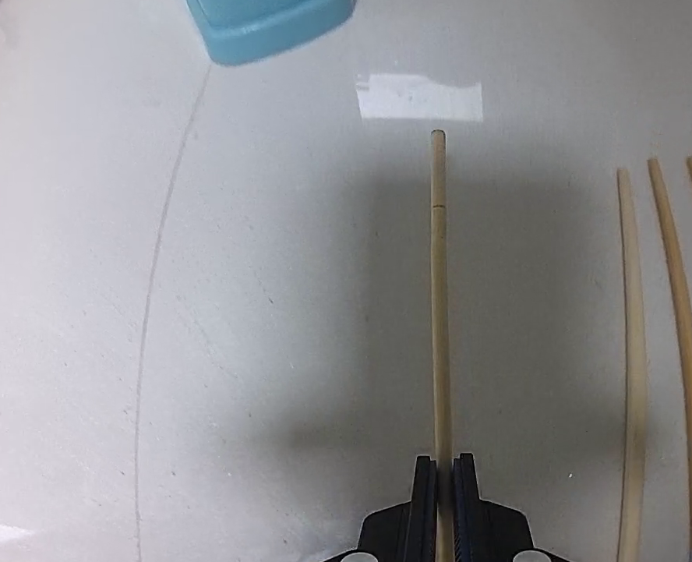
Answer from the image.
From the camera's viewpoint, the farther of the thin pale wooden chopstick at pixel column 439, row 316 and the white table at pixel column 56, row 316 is the white table.
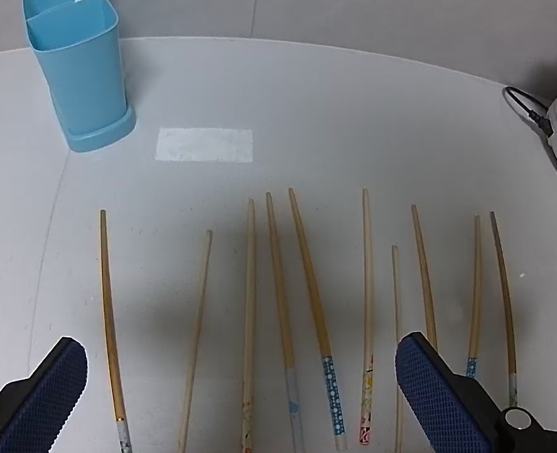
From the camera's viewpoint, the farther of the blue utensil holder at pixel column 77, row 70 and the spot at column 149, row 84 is the spot at column 149, row 84.
